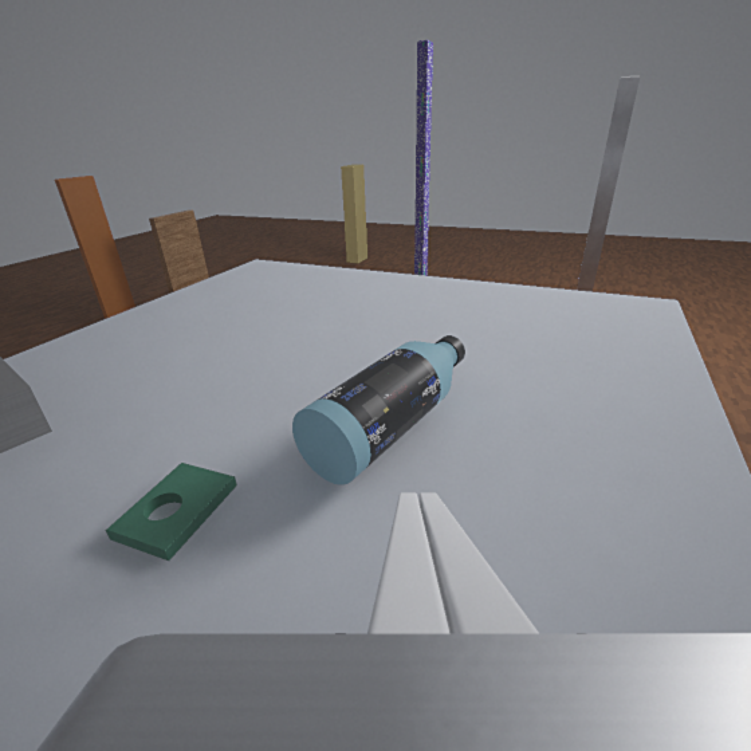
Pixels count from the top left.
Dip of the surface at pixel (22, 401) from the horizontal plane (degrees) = 90
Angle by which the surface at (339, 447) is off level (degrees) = 90
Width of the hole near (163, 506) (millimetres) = 24
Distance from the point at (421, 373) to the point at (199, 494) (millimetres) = 185
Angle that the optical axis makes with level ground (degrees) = 30
